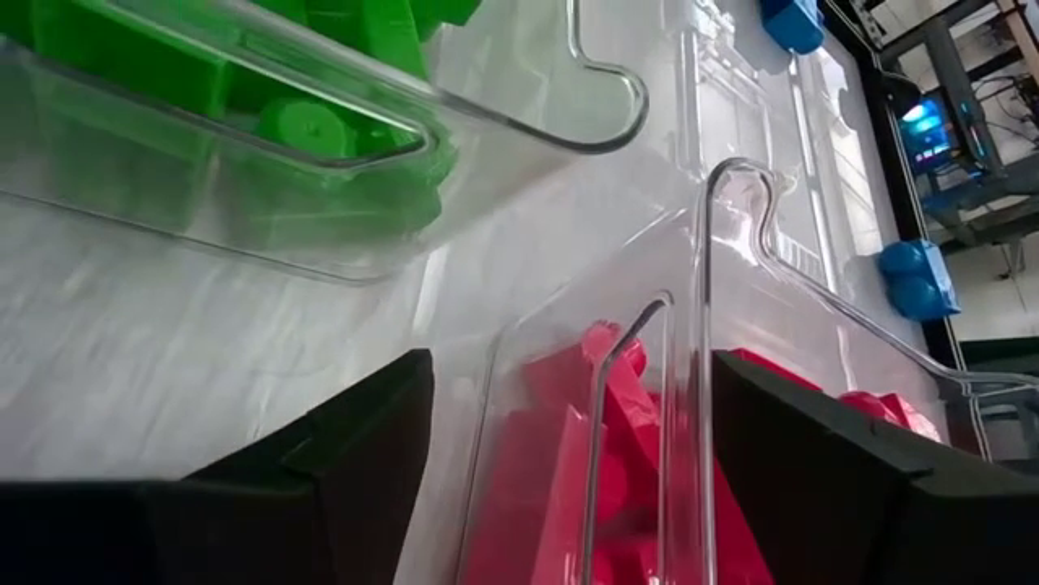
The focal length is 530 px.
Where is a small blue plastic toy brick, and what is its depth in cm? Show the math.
Pixel: (911, 260)
Edges: (905, 243), (930, 319)
Span in the image = √((930 − 905)² + (319 − 243)²) = 80 px
Physical span ≈ 6.7 cm
Depth = focal length × physical span / span in the image = 530 × 6.7 / 80 = 44.4 cm
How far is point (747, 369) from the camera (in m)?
0.094
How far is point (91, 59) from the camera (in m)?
0.105
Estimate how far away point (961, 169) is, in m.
2.795
